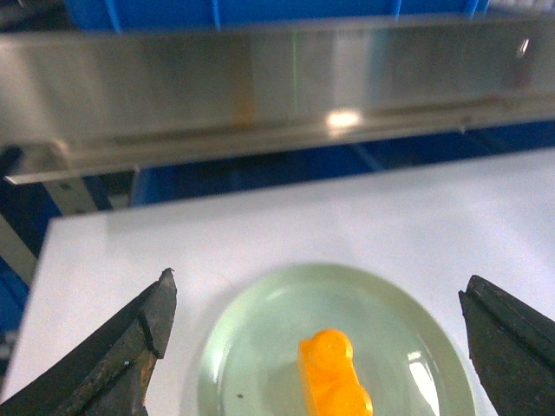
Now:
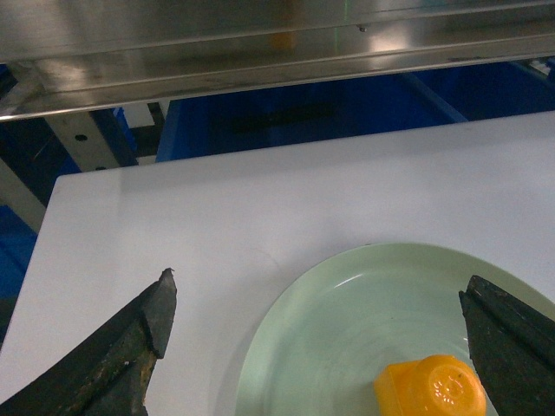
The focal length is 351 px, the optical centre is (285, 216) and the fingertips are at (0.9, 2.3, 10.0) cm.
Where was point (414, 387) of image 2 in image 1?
[313, 350]
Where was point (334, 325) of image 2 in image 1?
[270, 324]
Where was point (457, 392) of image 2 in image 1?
[334, 348]
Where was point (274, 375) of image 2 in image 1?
[226, 362]
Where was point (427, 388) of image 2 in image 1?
[319, 349]
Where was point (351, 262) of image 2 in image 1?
[284, 279]
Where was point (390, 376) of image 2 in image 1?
[302, 349]
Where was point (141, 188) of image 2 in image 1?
[124, 228]
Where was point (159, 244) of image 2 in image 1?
[138, 271]
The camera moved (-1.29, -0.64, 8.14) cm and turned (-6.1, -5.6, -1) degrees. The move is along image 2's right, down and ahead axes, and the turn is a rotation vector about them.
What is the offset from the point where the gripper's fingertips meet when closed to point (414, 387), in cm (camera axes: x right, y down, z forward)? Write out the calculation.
Same point in image 1: (313, 350)
Lens distortion: small
With the camera's turn undone = (313, 350) rotated by (6.1, 5.6, 1) degrees = (344, 311)
Parallax in y = 311 − 387 = -76 px
Pixels from centre = 311 − 216 = 95 px
Depth = (focal length × move down − pixels from centre × move ahead) ÷ parallax = (351 × (-0.64) − 95 × 8.14) ÷ (-76) = (-224.64 − 773.3) ÷ (-76) = -997.94 ÷ (-76) = 13.1 cm
Right of the camera = (x − centre x) × depth ÷ focal length = (414 − 285) × 13.1 ÷ 351 = 4.8 cm
Down from the camera = (y − centre y) × depth ÷ focal length = (387 − 216) × 13.1 ÷ 351 = 6.4 cm
Offset = (right, down, depth) − fingertips = (4.8, 6.4, 13.1) − (0.9, 2.3, 10.0) = (3.9, 4.1, 3.1) cm
Between the fingers? no
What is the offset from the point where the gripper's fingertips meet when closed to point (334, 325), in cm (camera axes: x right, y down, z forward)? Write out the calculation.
Same point in image 1: (270, 324)
Lens distortion: small
With the camera's turn undone = (270, 324) rotated by (6.1, 5.6, 1) degrees = (303, 284)
Parallax in y = 284 − 325 = -41 px
Pixels from centre = 284 − 216 = 68 px
Depth = (focal length × move down − pixels from centre × move ahead) ÷ parallax = (351 × (-0.64) − 68 × 8.14) ÷ (-41) = (-224.64 − 553.52) ÷ (-41) = -778.16 ÷ (-41) = 19.0 cm
Right of the camera = (x − centre x) × depth ÷ focal length = (334 − 285) × 19.0 ÷ 351 = 2.7 cm
Down from the camera = (y − centre y) × depth ÷ focal length = (325 − 216) × 19.0 ÷ 351 = 5.9 cm
Offset = (right, down, depth) − fingertips = (2.7, 5.9, 19.0) − (0.9, 2.3, 10.0) = (1.8, 3.6, 9.0) cm
Between the fingers? no
